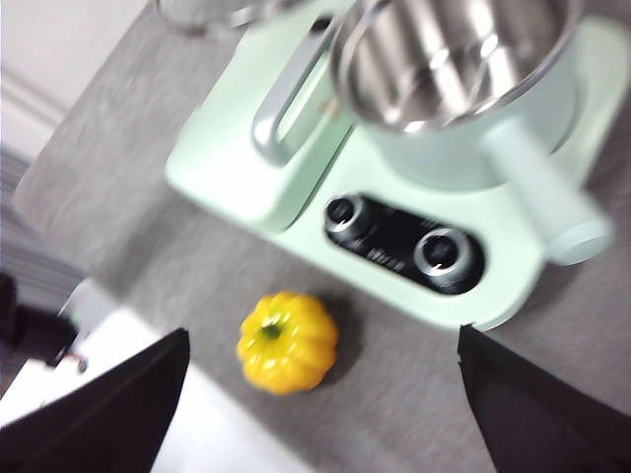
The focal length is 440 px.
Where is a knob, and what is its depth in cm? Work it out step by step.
Position in the image: (444, 255)
Edges: (416, 263), (470, 249)
Apparent span = √((470 − 416)² + (263 − 249)²) = 56 px
True span ≈ 3.6 cm
Distance = focal length × true span / apparent span = 440 × 3.6 / 56 = 28.3 cm
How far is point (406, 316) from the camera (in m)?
0.36
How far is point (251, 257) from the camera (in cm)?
46.2
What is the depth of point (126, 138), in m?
0.67
